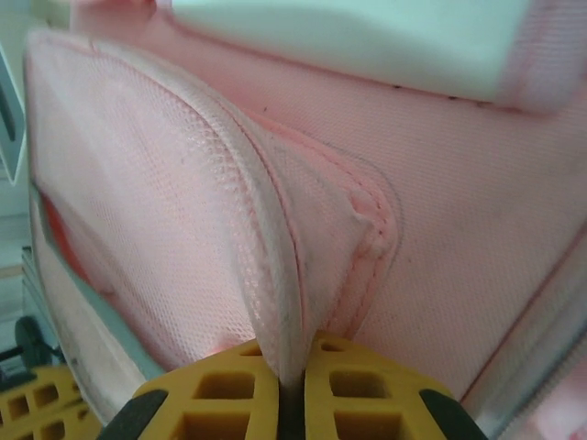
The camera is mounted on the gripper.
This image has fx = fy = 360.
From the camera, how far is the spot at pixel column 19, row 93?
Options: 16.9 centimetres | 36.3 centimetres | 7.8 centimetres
36.3 centimetres
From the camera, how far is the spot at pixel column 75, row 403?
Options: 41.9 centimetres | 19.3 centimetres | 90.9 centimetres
19.3 centimetres
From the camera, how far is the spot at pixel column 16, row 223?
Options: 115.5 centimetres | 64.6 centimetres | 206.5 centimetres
64.6 centimetres
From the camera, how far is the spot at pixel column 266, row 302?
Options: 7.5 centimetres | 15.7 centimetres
7.5 centimetres
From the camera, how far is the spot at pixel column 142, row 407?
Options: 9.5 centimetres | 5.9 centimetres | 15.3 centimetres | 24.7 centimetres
5.9 centimetres
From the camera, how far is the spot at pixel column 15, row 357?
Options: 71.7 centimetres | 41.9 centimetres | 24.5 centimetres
71.7 centimetres
